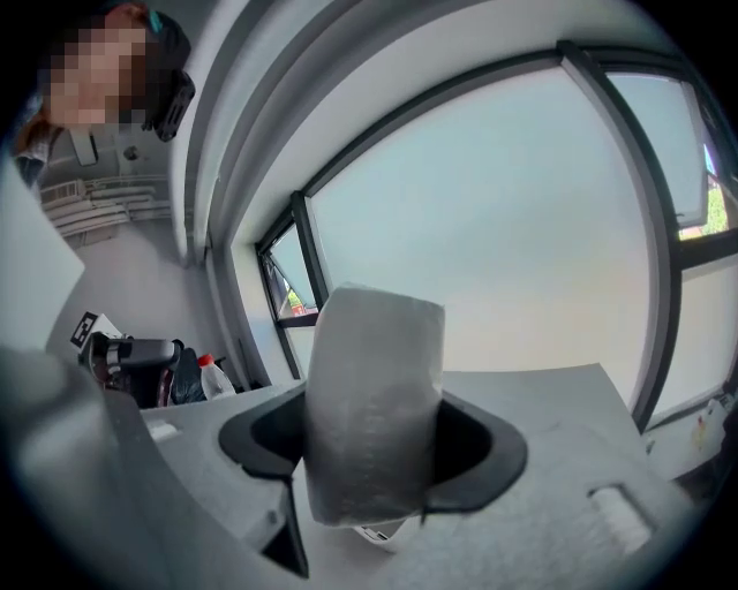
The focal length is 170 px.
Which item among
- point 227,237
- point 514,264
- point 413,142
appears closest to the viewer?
point 514,264

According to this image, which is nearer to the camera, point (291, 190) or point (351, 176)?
point (351, 176)

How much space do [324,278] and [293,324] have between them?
0.698 m

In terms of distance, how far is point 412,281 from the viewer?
2.593 feet

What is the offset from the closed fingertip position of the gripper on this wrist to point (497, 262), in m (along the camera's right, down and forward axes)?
(0.476, -0.175, 0.455)

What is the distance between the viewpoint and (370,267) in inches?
35.97

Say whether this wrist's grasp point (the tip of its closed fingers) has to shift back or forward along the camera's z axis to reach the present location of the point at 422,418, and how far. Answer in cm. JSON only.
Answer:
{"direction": "back", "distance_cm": 3.3}

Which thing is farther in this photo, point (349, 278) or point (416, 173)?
point (349, 278)

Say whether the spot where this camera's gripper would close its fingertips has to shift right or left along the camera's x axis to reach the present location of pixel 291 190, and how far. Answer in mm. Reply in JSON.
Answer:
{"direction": "left", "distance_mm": 526}

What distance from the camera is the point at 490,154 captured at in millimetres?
475

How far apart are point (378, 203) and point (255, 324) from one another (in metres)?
1.526

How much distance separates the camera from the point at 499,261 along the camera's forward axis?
55.5cm

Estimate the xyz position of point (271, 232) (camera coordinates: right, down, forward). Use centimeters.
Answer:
(-90.2, -56.7, 140.3)

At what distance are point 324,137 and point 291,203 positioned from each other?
24.36 inches

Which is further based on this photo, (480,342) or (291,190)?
(291,190)

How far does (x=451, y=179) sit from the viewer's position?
1.934ft

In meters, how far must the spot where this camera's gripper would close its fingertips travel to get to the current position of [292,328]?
1.696

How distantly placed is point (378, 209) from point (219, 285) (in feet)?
6.930

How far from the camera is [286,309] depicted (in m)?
1.780

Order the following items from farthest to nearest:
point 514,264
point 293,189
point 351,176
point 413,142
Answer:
1. point 293,189
2. point 351,176
3. point 413,142
4. point 514,264

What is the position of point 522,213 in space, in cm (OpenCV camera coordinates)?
(53.6, -28.7, 46.9)

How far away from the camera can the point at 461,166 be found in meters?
0.552

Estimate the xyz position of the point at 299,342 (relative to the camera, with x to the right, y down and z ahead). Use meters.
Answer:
(-0.684, 0.456, 1.554)

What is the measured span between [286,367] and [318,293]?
1.093 m

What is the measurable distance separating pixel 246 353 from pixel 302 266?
1.411 meters

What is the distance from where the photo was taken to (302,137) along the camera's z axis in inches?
23.83

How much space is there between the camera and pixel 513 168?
443mm
